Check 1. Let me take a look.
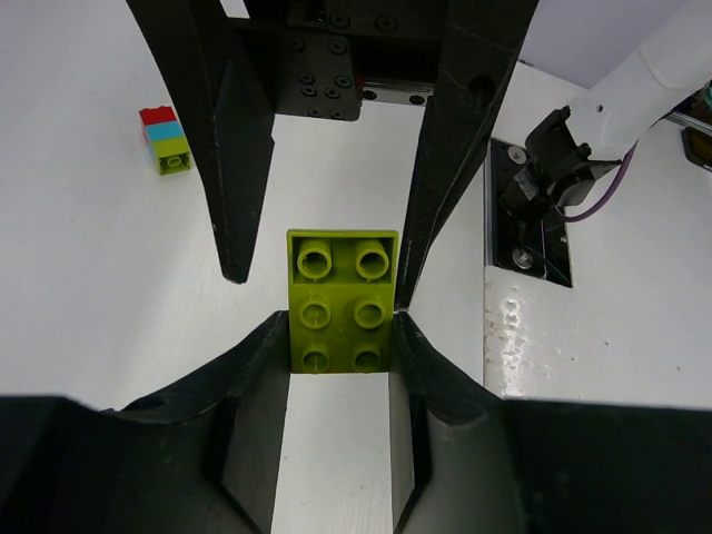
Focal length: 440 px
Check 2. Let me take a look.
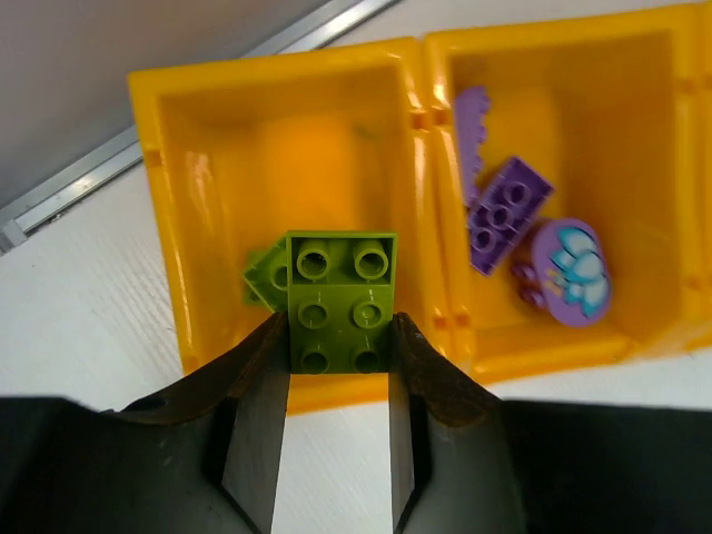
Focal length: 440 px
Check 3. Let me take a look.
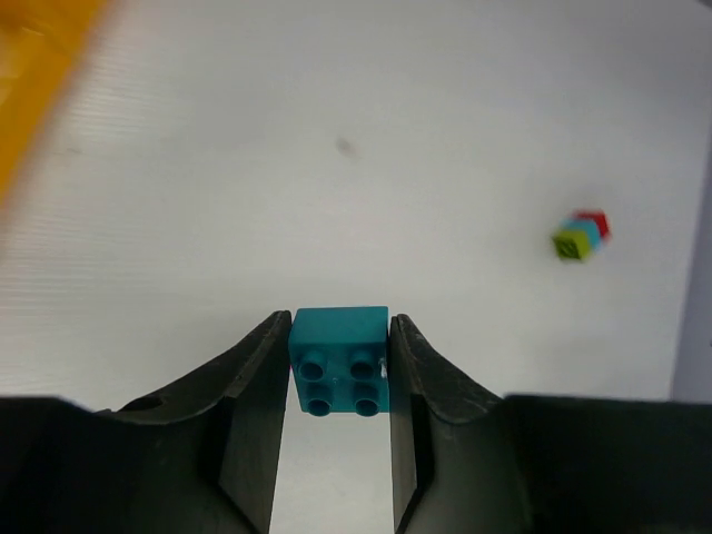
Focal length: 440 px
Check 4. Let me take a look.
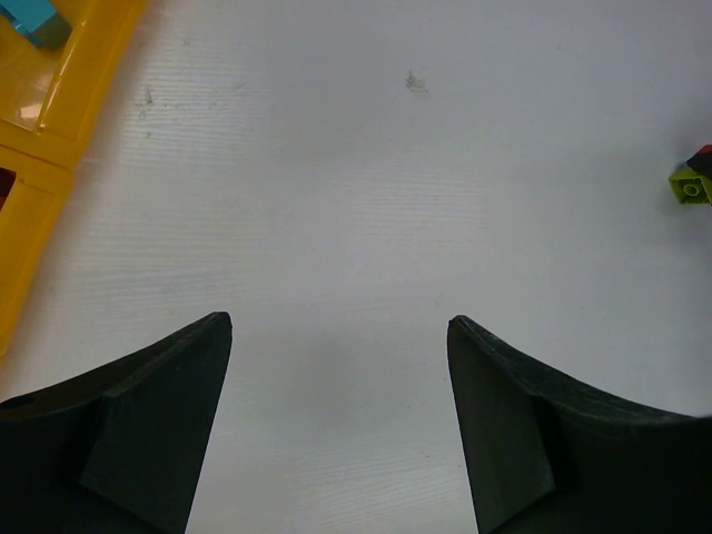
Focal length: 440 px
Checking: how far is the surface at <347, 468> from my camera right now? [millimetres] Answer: 365 mm.
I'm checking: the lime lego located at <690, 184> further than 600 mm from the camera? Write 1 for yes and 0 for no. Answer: 0
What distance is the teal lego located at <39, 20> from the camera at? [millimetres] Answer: 234 mm.
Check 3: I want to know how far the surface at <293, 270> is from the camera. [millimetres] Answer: 351 mm.
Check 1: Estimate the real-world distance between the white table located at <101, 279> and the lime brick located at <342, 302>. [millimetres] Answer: 332 mm.
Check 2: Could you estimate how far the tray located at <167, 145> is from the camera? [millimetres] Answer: 178 mm.
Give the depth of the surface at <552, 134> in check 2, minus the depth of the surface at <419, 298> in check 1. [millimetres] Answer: -214 mm.
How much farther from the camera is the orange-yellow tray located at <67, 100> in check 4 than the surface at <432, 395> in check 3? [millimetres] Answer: 155 mm.
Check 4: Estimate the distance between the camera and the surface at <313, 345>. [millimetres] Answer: 341 mm.
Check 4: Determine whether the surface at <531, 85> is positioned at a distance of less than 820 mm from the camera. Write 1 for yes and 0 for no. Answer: 1
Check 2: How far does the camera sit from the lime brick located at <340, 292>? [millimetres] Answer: 127 mm.
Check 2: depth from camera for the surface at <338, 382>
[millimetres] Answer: 231 mm.
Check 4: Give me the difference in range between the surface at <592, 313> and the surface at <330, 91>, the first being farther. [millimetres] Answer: 98 mm.
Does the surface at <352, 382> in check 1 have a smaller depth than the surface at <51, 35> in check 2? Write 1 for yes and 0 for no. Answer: 0
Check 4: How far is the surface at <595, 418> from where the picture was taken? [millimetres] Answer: 62 mm.
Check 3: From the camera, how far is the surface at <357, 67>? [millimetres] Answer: 351 mm.
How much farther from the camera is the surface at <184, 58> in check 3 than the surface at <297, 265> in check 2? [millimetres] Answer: 158 mm.
